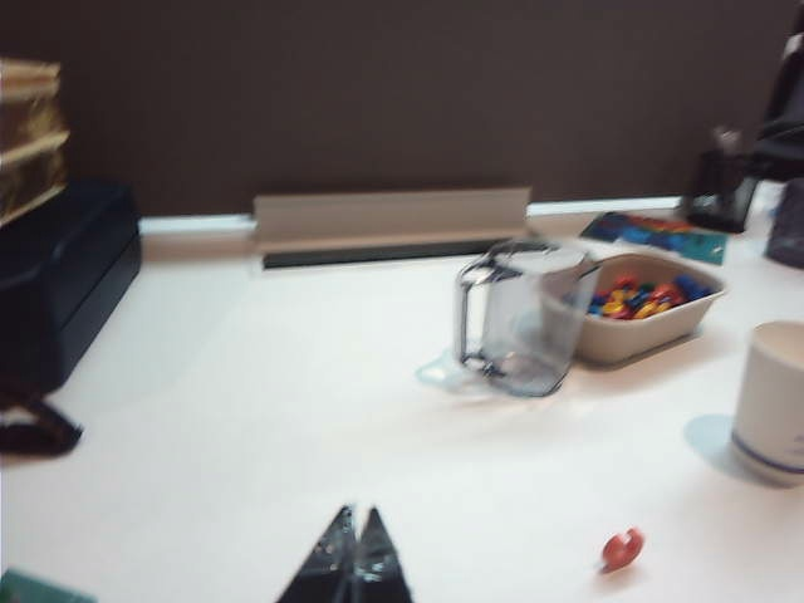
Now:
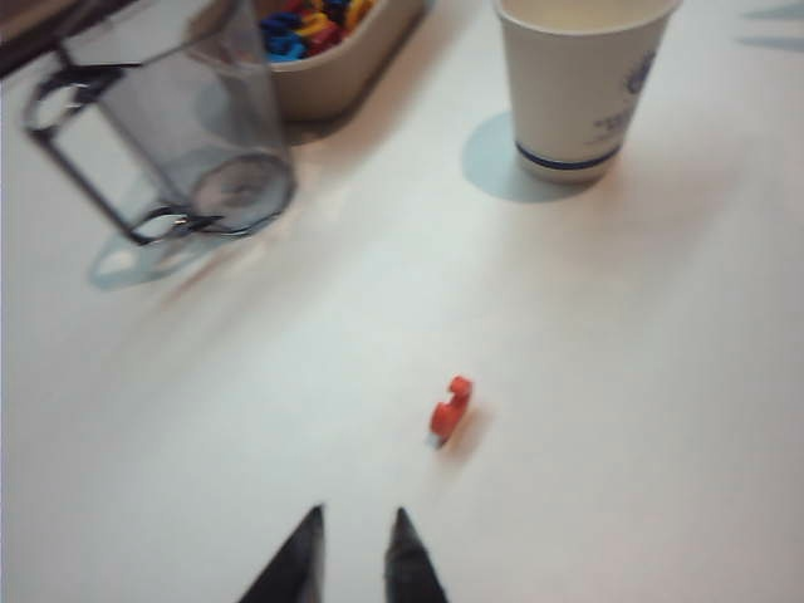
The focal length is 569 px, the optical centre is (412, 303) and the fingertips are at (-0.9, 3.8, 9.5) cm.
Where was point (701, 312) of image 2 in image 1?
out of view
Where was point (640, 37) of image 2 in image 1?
out of view
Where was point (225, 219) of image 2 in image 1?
[510, 381]
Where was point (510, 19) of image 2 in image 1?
[760, 349]
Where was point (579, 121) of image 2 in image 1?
[786, 430]
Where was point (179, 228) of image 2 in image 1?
[484, 371]
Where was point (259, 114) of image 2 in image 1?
[557, 340]
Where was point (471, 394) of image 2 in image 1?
[641, 548]
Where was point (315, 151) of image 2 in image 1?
[580, 375]
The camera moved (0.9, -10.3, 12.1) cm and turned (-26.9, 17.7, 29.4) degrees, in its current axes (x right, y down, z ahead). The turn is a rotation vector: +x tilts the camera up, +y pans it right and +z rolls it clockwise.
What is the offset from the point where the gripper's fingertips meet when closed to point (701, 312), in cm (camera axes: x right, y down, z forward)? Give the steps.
In image 1: out of view, so can't triangulate
Depth ~ 23.3 cm
Right of the camera = (x - centre x) * depth / focal length = (701 - 412) * 23.3 / 569 = 11.8 cm
Down from the camera = (y - centre y) * depth / focal length = (312 - 303) * 23.3 / 569 = 0.4 cm
From the fingertips = (right, down, depth) - fingertips = (11.8, 0.4, 23.3) - (-0.9, 3.8, 9.5) = (12.7, -3.4, 13.8) cm
Between the fingers? no
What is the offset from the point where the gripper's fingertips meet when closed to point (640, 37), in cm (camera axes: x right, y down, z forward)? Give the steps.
In image 1: out of view, so can't triangulate
Depth ~ 21.3 cm
Right of the camera = (x - centre x) * depth / focal length = (640 - 412) * 21.3 / 569 = 8.5 cm
Down from the camera = (y - centre y) * depth / focal length = (37 - 303) * 21.3 / 569 = -10.0 cm
From the fingertips = (right, down, depth) - fingertips = (8.5, -10.0, 21.3) - (-0.9, 3.8, 9.5) = (9.4, -13.8, 11.8) cm
Between the fingers? no
